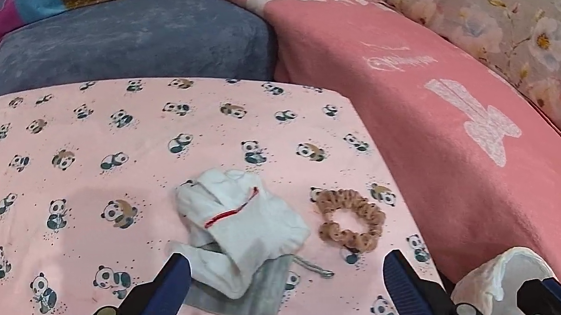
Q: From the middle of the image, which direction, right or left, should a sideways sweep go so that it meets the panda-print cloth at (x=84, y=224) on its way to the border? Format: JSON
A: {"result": "left"}
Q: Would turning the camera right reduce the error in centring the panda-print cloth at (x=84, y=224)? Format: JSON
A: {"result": "no"}
